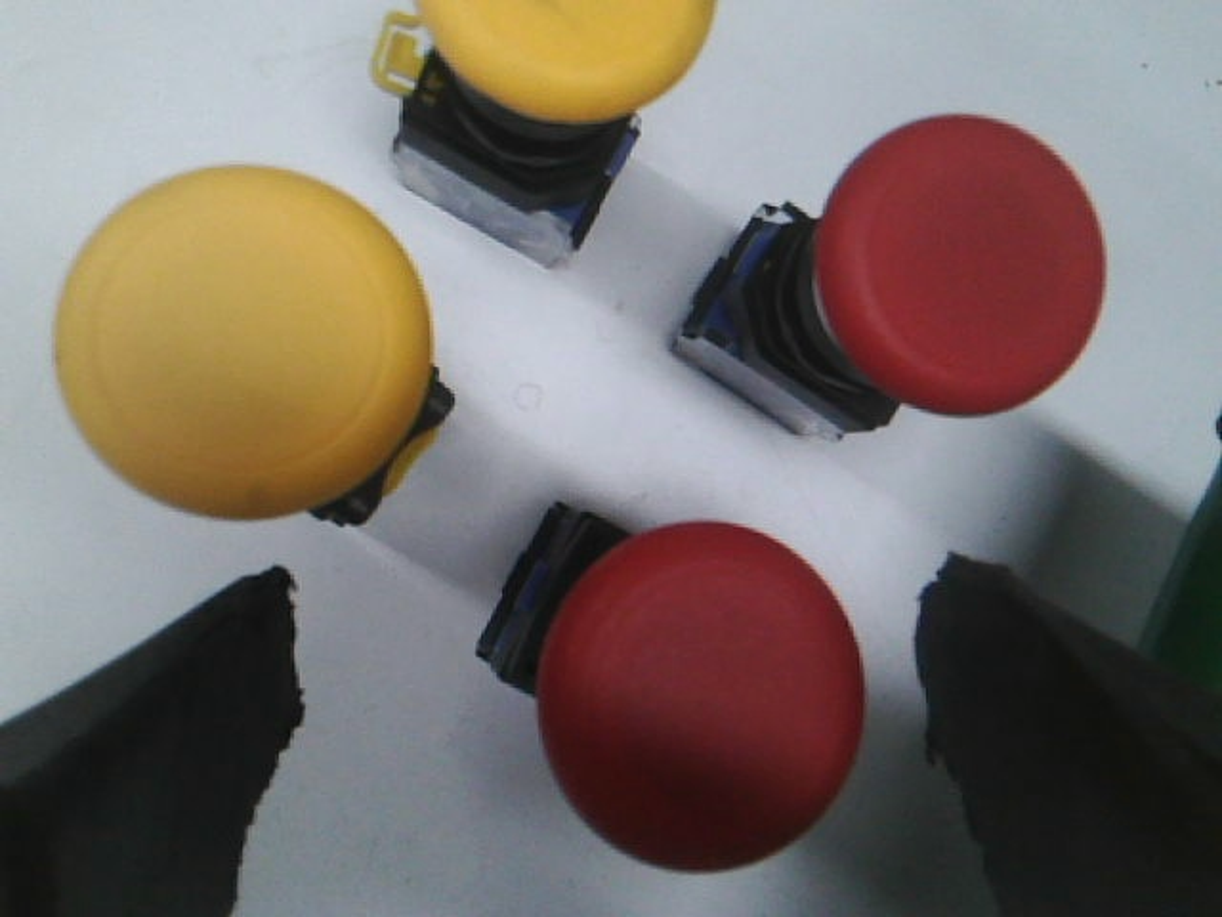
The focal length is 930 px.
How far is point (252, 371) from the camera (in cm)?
9.9
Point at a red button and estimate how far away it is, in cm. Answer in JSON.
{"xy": [701, 692], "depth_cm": 10.5}
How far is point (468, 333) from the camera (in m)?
0.179
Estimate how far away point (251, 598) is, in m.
0.097
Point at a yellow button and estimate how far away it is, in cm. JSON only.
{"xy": [243, 339], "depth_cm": 9.9}
